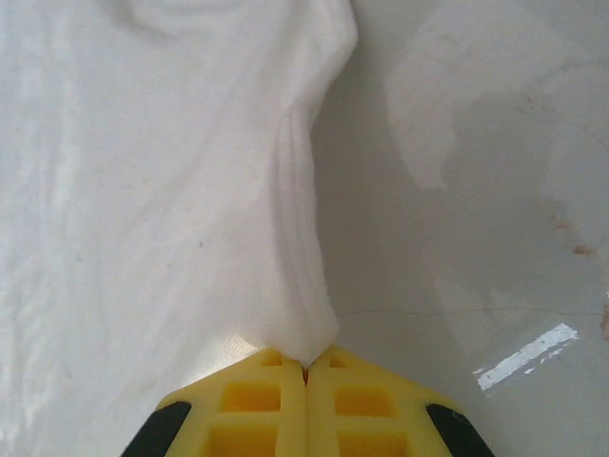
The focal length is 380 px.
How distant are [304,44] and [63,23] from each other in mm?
141

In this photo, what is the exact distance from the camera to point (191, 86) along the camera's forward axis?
0.167 meters

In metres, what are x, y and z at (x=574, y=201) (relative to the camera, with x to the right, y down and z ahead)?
(0.084, -0.008, 0.115)

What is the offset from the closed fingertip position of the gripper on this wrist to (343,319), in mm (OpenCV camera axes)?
(16, 5, 66)

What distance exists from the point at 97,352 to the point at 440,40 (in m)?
0.261

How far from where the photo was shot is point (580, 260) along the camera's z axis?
0.118m

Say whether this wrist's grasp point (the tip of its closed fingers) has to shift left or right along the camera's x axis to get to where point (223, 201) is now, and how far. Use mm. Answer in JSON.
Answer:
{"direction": "left", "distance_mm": 38}

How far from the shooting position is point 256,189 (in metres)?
0.163

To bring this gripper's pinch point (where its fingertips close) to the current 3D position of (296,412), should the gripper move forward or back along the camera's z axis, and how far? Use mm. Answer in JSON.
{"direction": "back", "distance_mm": 32}

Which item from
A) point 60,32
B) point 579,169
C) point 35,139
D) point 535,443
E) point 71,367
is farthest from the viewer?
point 71,367

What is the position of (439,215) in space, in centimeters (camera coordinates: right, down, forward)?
(4.9, -0.5, 13.4)

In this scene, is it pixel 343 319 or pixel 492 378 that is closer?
pixel 492 378

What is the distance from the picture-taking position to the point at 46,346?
0.269 m

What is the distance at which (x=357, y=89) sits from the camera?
136mm

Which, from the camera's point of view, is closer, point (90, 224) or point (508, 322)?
point (508, 322)

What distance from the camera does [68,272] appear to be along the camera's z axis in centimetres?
23.8

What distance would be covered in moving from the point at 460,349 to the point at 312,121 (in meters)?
0.104

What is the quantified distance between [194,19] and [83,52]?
0.075 meters

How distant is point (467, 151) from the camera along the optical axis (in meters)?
0.125

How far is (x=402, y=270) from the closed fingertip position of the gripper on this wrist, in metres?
0.065

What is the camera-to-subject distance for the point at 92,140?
203 millimetres

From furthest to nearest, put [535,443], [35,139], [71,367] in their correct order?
[71,367], [35,139], [535,443]

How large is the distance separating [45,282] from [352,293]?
0.717 feet

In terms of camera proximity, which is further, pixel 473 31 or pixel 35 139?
pixel 35 139

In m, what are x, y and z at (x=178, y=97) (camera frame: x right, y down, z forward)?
(-0.057, -0.060, 0.171)

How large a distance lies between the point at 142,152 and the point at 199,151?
37 mm

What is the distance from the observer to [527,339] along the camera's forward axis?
0.427 ft
